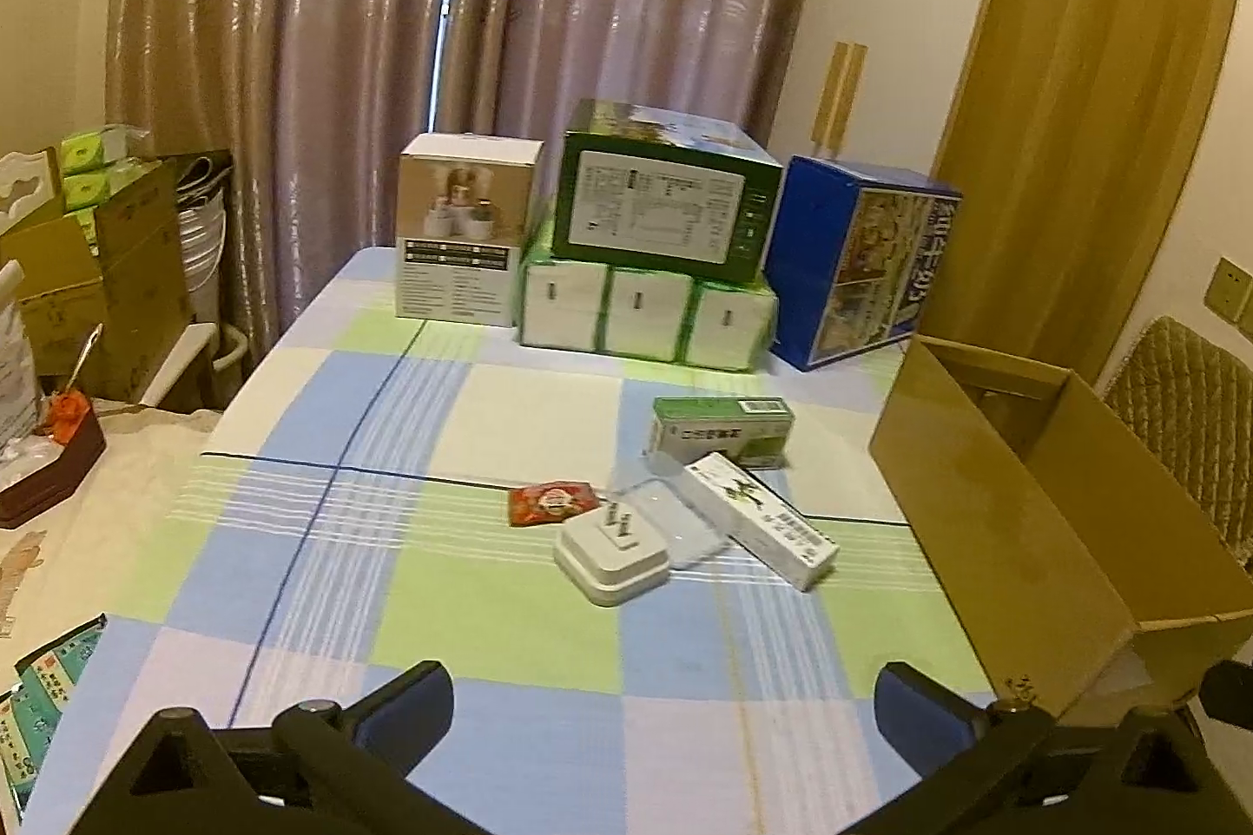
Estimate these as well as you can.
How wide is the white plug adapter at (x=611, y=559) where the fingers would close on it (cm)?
I'd say 6.9 centimeters.

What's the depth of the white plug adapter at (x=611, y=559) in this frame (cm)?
I'd say 41.3 centimeters.

